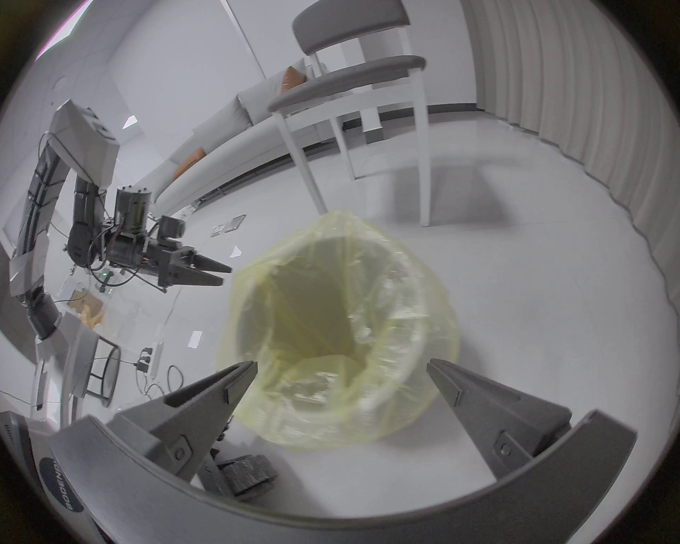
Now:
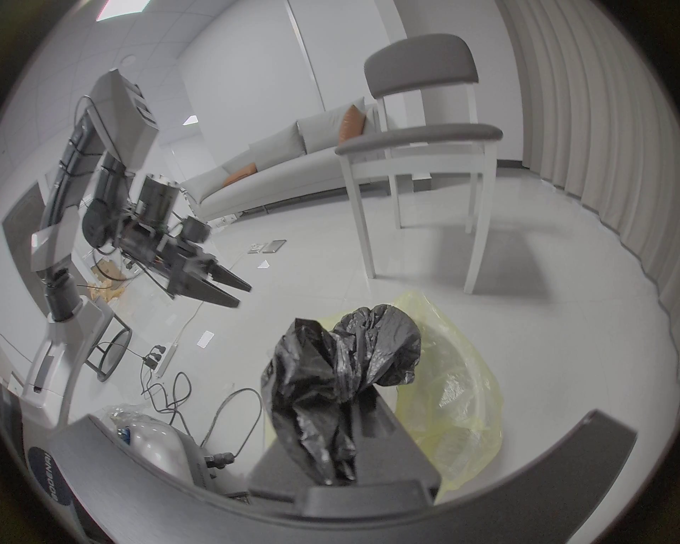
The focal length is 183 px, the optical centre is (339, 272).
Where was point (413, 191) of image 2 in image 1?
[366, 143]
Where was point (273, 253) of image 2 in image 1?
[235, 230]
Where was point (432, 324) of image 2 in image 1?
[361, 235]
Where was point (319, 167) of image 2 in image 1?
[266, 136]
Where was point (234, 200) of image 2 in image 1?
[188, 190]
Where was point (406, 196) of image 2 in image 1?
[358, 149]
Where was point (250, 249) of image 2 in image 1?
[213, 232]
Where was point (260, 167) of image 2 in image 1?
[207, 150]
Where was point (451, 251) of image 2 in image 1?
[405, 191]
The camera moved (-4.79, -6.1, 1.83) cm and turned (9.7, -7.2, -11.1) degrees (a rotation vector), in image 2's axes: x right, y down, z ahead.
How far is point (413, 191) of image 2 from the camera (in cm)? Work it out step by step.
Match in image 1: (366, 143)
Lens distortion: too large to triangulate
Estimated depth ~ 123.9 cm
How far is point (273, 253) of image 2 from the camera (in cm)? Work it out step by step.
Match in image 1: (235, 230)
Lens distortion: too large to triangulate
Estimated depth ~ 103.1 cm
